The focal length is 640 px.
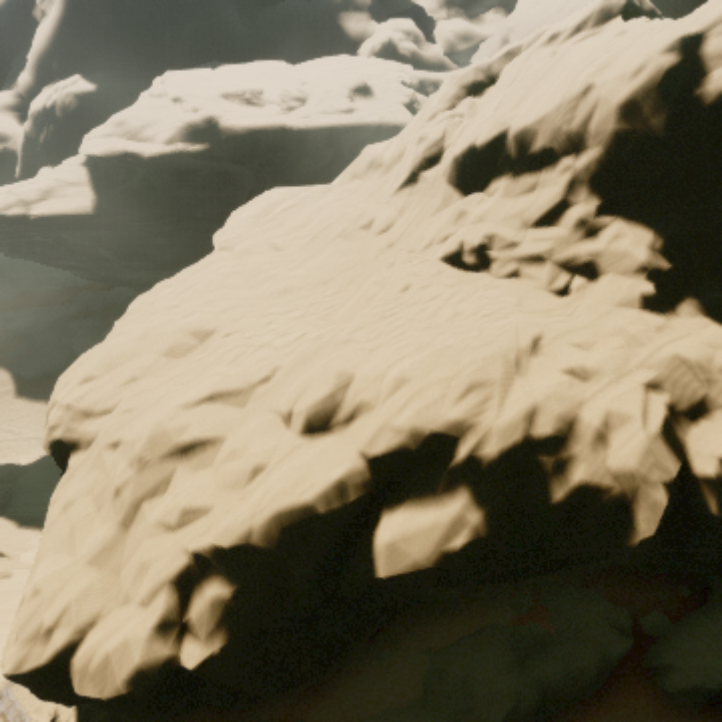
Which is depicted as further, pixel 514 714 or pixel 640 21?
pixel 640 21

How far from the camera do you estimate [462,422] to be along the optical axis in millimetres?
10954

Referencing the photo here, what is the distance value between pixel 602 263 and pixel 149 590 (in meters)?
10.8

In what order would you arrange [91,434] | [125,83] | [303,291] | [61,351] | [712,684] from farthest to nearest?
[125,83] > [61,351] > [303,291] > [91,434] > [712,684]

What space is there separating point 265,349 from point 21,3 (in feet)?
301

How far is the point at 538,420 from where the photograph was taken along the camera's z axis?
10587 millimetres

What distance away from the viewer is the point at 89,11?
75.9 m

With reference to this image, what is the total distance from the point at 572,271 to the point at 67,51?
7827 centimetres

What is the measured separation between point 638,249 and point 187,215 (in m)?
41.2

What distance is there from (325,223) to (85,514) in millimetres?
11039

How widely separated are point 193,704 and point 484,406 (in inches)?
320

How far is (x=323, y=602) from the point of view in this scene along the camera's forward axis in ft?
39.4

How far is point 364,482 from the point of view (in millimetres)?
11779

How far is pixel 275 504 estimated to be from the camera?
39.4 ft

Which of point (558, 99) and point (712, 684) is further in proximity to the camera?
point (558, 99)

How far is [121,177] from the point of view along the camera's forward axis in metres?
47.9

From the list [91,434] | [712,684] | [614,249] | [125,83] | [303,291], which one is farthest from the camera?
[125,83]

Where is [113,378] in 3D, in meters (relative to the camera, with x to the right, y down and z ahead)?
(-6.02, 0.40, 17.18)

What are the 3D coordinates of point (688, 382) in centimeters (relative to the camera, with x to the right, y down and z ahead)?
(577, 36, 1053)

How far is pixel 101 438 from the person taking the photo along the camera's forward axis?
1578cm

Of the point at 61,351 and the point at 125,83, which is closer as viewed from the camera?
the point at 61,351

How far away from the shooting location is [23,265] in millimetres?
66413

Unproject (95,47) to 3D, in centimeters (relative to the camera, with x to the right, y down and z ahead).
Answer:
(-2880, -3504, 7623)
